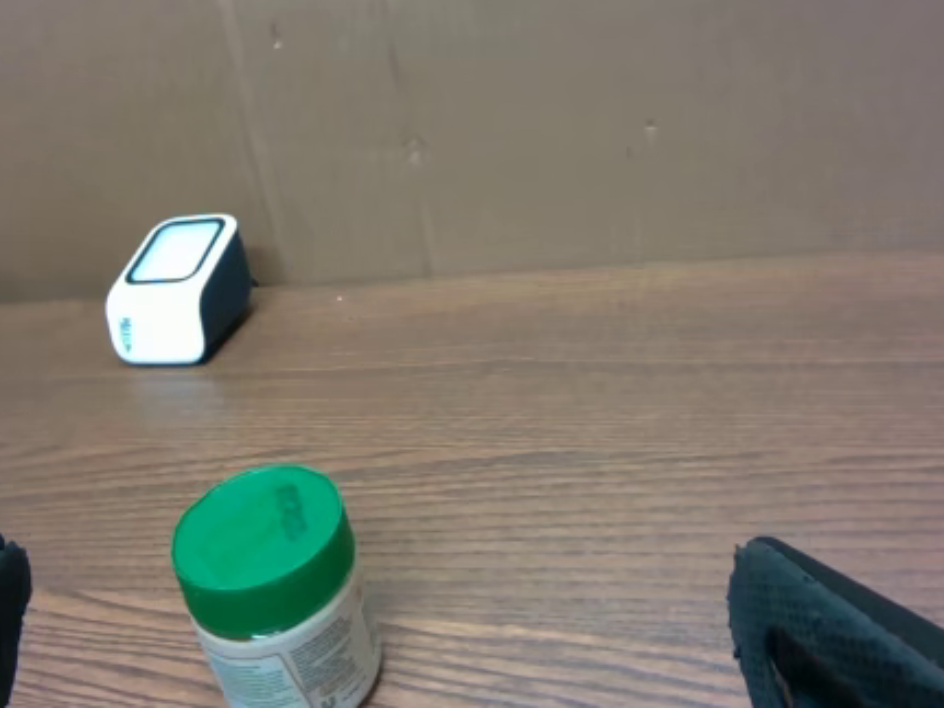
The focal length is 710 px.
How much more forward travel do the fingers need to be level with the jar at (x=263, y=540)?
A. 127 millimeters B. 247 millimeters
A.
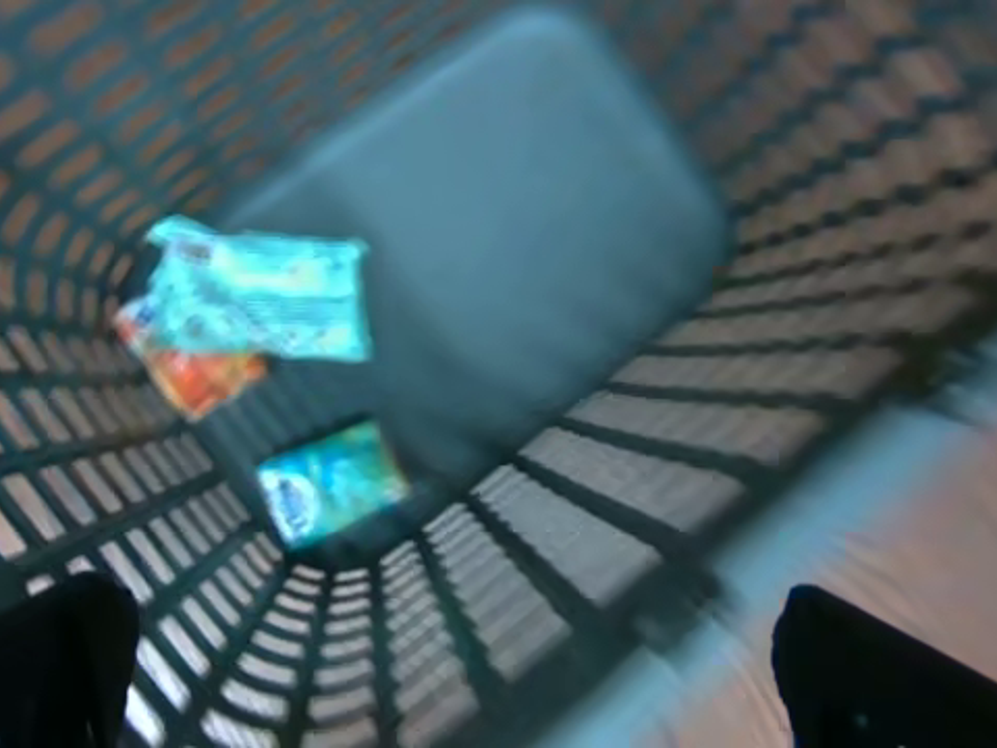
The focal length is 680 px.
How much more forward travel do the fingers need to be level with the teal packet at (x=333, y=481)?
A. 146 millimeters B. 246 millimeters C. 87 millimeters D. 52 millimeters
B.
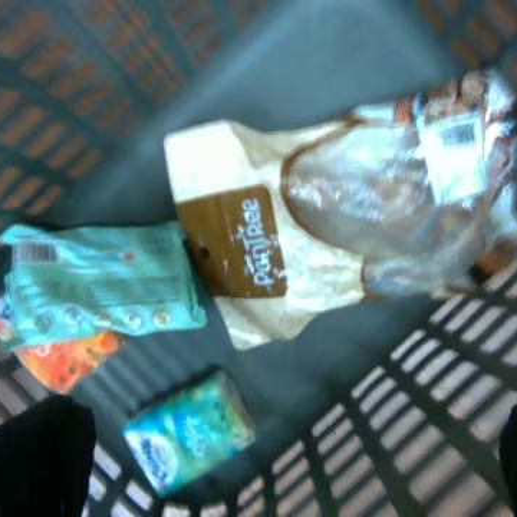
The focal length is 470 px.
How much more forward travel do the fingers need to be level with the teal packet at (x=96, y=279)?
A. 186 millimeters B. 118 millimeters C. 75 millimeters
A.
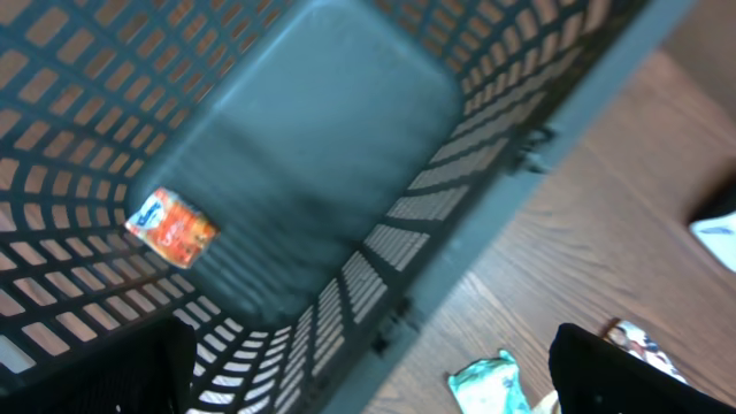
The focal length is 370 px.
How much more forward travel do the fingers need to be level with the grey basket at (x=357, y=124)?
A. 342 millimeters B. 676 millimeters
A.
